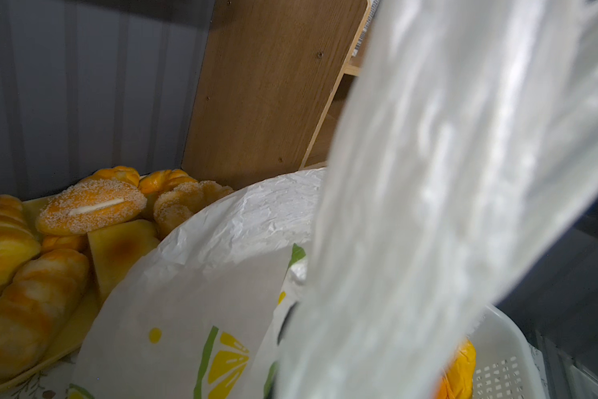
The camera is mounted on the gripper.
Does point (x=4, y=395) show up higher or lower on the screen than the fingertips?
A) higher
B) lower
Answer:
B)
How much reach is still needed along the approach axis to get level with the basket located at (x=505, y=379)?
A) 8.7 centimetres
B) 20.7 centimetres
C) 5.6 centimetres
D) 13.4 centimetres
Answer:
D)
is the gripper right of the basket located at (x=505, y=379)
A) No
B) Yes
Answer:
A)
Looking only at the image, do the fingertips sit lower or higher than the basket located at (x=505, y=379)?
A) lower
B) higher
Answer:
B)
